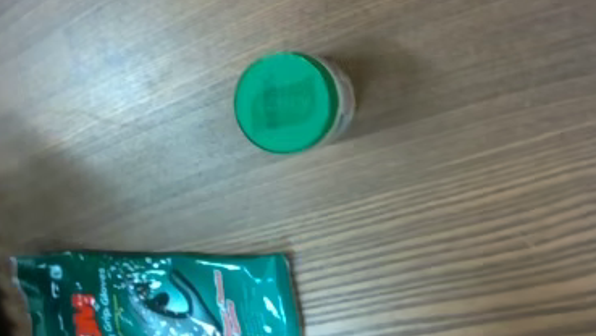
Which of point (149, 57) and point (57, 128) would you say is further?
point (57, 128)

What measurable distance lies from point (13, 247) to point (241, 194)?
0.908ft

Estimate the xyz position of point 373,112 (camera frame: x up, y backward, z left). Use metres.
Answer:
(0.042, -0.406, -0.057)

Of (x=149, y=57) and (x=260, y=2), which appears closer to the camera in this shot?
(x=260, y=2)

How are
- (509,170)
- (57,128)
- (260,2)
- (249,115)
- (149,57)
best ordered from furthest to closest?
(57,128), (149,57), (260,2), (509,170), (249,115)

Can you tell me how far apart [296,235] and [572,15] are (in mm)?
254

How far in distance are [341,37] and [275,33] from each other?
0.177 ft

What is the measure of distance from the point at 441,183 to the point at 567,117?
95 millimetres

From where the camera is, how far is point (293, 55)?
0.33m

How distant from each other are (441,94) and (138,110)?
26.1 cm

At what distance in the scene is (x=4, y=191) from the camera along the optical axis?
53.1cm

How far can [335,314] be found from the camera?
43.9 centimetres

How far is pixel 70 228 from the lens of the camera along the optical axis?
51.1 centimetres

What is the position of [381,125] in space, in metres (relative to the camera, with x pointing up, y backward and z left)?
(0.032, -0.406, -0.063)

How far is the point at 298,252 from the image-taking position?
1.446 ft

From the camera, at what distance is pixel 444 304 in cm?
41.0

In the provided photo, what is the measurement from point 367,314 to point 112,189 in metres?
0.26

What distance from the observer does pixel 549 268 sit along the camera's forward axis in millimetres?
384

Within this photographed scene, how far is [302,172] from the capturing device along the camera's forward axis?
430 mm

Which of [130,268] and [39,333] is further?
[39,333]

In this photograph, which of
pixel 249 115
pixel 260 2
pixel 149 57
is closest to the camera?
pixel 249 115

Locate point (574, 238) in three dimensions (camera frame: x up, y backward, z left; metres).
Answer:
(-0.050, -0.376, -0.194)

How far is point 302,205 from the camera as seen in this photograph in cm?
43.4
